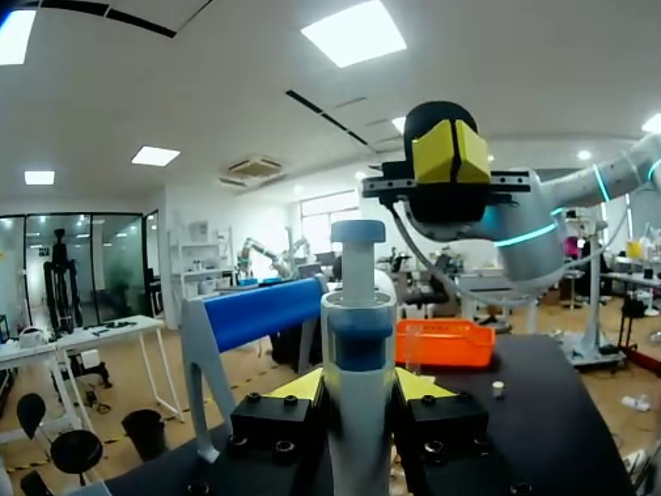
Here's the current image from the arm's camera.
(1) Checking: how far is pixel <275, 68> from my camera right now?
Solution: 1.96 meters
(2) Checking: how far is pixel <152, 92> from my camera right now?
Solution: 1.84 meters
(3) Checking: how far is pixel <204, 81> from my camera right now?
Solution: 1.94 meters
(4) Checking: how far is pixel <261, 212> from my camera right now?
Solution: 6.16 meters
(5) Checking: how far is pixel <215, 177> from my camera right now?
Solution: 4.57 meters
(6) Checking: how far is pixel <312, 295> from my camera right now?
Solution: 0.49 meters
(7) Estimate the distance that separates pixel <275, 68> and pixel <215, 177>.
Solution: 3.07 meters
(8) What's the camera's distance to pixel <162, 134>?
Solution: 2.65 meters
